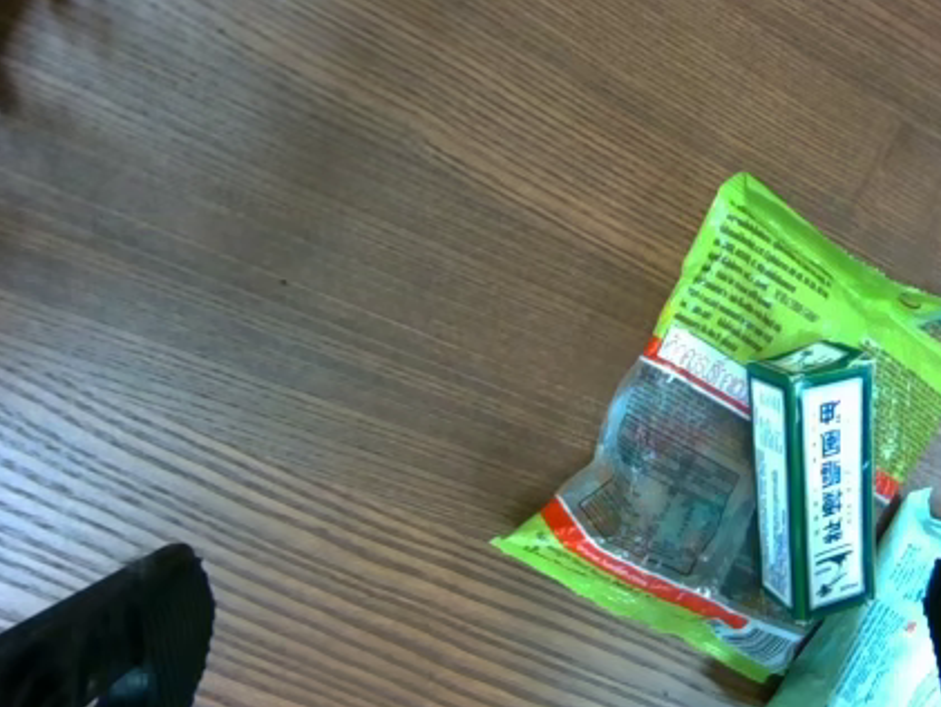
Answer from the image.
Input: Give the along-axis distance from the fingertip plane to the green snack bag at (640,535). Answer in centimeters. Just the number.
Output: 12.4
Input: Horizontally speaking, is the green snack bag at (640,535) right of the tool tip? Yes or no?
Output: Yes
